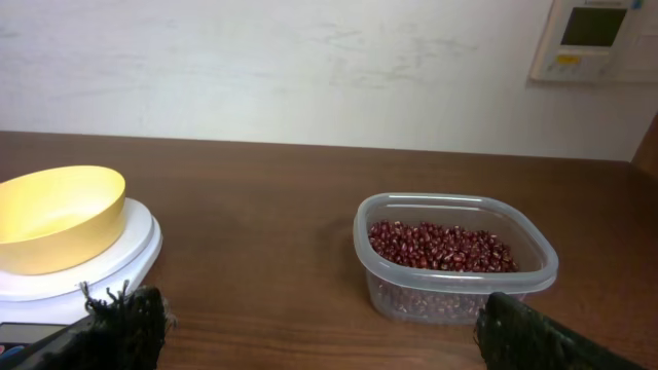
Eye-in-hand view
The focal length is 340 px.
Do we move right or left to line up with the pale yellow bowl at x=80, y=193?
left
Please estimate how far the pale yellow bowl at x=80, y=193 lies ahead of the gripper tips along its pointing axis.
23.0 cm
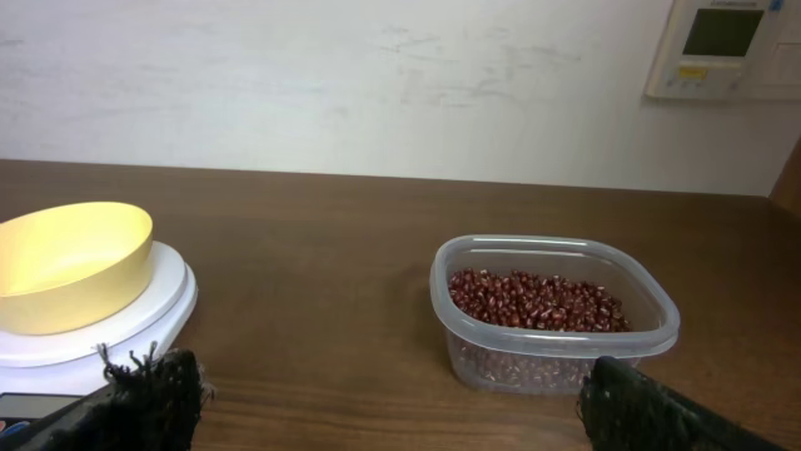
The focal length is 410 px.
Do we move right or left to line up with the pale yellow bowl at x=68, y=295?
left
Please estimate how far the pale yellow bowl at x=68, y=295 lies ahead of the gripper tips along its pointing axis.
13.8 cm
